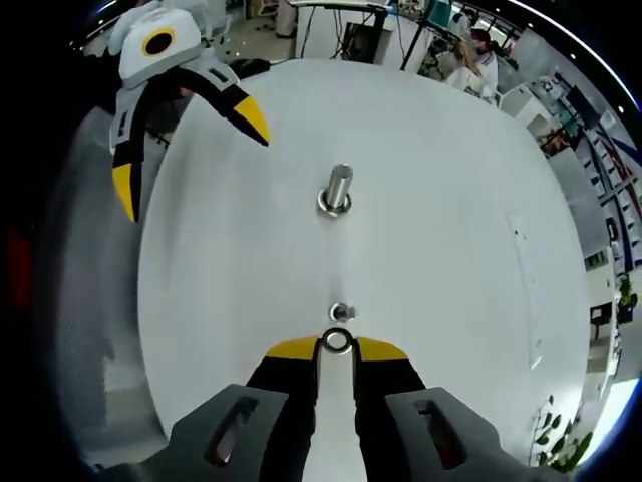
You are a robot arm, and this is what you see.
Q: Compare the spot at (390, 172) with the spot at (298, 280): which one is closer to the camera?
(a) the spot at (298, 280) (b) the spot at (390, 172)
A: a
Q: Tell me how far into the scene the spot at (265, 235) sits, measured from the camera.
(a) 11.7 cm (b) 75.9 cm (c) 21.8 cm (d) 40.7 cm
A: c
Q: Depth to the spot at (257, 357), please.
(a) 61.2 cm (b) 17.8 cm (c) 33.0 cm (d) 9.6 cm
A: b
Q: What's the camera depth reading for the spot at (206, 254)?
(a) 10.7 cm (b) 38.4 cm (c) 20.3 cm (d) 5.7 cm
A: c
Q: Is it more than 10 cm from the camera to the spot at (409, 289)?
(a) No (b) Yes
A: b
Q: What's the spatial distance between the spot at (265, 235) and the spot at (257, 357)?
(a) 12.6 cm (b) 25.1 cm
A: a
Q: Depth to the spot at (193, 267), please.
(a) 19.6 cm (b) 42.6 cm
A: a
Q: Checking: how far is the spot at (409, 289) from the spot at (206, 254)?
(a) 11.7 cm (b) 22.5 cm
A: b
